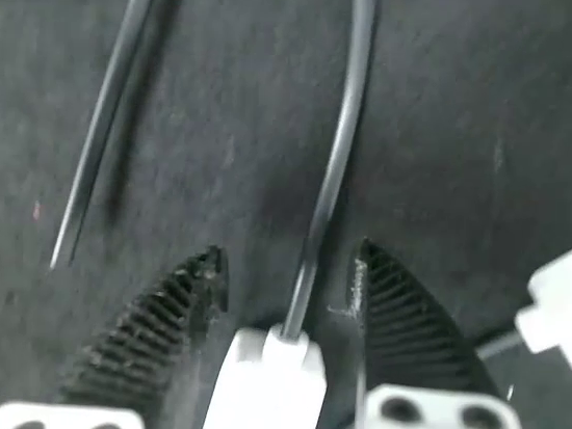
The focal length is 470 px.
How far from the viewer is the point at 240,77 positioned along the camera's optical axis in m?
0.117

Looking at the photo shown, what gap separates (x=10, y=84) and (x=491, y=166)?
0.126m

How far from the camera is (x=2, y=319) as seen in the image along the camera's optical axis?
147 millimetres

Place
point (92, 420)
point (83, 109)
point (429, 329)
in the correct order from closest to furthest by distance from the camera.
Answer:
1. point (92, 420)
2. point (429, 329)
3. point (83, 109)

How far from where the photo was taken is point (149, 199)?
0.428 ft

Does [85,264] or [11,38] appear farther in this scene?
[85,264]

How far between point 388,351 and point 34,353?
119mm

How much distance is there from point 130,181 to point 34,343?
6.7 centimetres

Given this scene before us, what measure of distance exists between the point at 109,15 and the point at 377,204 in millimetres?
83

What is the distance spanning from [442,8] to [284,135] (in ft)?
0.156

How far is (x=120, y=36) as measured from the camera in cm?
11.3

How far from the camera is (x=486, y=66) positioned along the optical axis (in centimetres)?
11.6

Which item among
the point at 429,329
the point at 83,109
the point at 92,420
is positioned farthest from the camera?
the point at 83,109

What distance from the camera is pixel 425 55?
11.5 centimetres

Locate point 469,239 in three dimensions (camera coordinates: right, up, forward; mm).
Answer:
(51, -7, 134)

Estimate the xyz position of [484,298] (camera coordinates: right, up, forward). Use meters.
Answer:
(0.057, -0.024, 0.141)

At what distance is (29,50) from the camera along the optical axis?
0.375 ft

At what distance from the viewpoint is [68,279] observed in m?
0.141

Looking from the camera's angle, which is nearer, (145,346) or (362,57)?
(145,346)

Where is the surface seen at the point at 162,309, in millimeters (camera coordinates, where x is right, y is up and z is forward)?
(-27, -21, 104)

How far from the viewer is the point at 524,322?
5.53 inches
